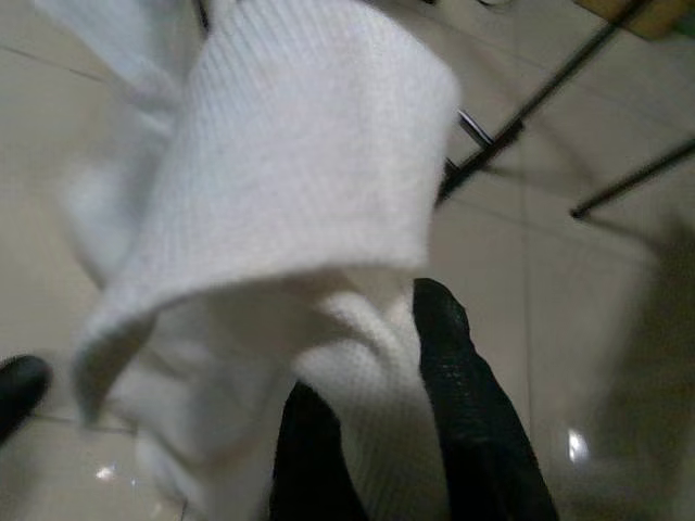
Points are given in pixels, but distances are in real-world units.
measured distance the spot at pixel <633, 499> to the spot at pixel <440, 360>: 104.4 cm
more distant: the spot at pixel <134, 457> or the spot at pixel <577, 369>: The spot at pixel <577, 369>
viewer distance to the spot at pixel <440, 360>: 6.7 cm
the spot at pixel <561, 369> observed depth: 89.3 cm
estimated depth of the spot at pixel <630, 422>: 89.5 cm
camera range to the spot at pixel <568, 379>: 88.9 cm
